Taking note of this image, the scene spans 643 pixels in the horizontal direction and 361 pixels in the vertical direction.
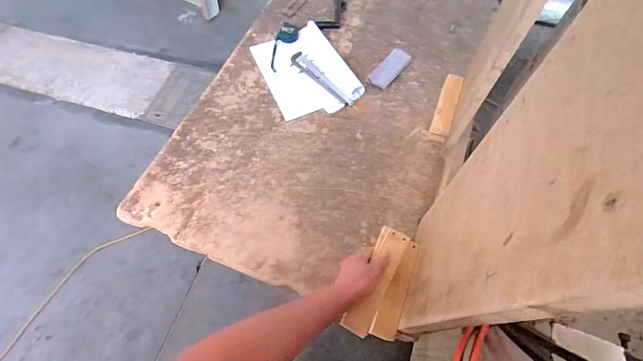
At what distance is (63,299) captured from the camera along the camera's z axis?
129.0 cm

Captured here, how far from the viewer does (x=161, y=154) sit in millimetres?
848

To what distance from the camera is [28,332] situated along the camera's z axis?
1.222 m

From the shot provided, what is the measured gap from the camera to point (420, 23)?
3.376 ft

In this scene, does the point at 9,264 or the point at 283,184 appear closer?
the point at 283,184

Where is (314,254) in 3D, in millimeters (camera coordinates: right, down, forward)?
(-16, 163, 729)

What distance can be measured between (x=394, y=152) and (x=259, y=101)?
40.0 centimetres

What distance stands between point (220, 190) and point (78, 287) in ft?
3.159

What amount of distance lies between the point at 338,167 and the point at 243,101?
335mm

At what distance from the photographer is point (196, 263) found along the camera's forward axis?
1400 millimetres

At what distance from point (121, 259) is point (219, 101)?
0.906 m

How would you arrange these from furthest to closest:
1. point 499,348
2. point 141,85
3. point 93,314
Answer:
point 141,85 → point 93,314 → point 499,348

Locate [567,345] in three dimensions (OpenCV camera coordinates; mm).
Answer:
(210, 141, 285)

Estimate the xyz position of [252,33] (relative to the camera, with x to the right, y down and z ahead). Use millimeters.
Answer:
(-214, -456, 1035)

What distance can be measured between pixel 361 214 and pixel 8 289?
149.9cm

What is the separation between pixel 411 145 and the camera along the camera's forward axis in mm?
841

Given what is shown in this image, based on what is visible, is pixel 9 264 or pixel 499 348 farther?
pixel 9 264

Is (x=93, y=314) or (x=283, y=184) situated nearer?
(x=283, y=184)

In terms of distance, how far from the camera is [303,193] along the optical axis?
801mm

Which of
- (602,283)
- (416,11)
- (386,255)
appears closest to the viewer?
(602,283)

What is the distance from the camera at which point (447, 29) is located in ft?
3.304

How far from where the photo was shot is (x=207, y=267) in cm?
138.9

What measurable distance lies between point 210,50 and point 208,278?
1.362 meters
